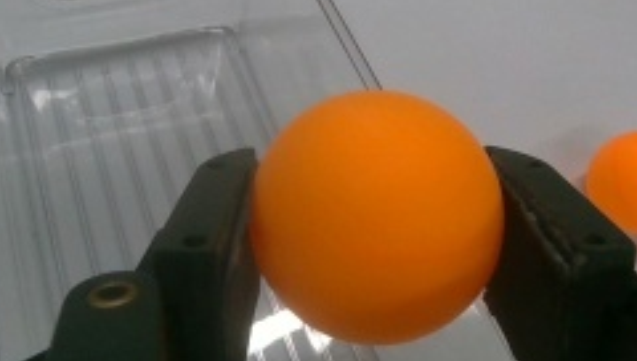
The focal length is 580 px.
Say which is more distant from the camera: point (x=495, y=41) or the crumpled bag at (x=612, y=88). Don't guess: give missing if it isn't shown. missing
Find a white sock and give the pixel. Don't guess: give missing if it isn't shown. missing
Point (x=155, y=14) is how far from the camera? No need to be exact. Around 239 mm
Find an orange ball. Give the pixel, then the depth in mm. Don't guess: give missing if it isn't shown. (x=375, y=213), 66 mm
